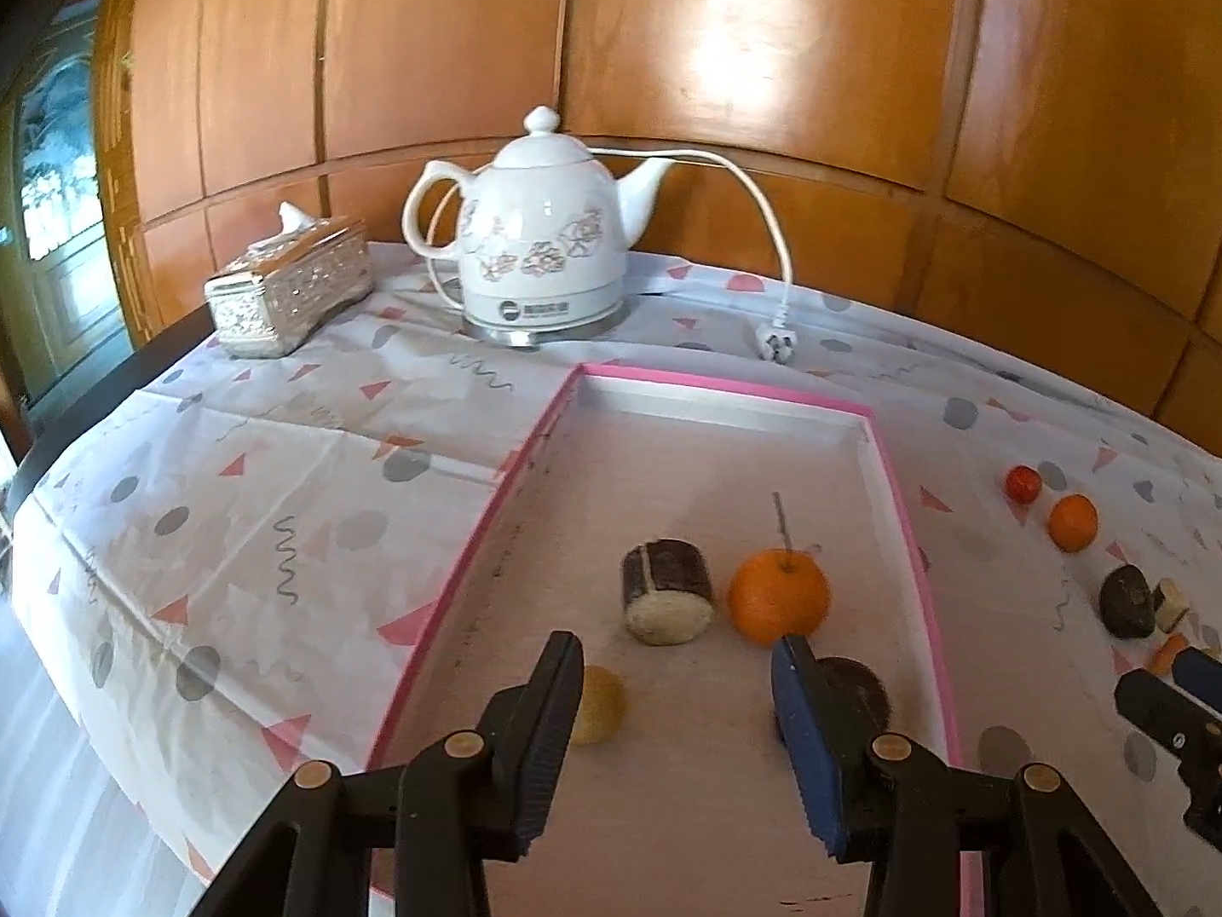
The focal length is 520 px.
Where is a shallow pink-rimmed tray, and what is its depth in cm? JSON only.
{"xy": [677, 860], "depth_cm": 14.0}
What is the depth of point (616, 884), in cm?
13.2
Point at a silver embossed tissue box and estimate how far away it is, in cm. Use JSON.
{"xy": [293, 279], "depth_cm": 36.6}
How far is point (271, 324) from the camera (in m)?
0.36
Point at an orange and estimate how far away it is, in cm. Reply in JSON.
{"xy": [781, 595], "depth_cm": 19.1}
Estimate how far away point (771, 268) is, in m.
0.49
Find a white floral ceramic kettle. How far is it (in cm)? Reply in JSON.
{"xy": [549, 225], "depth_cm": 34.2}
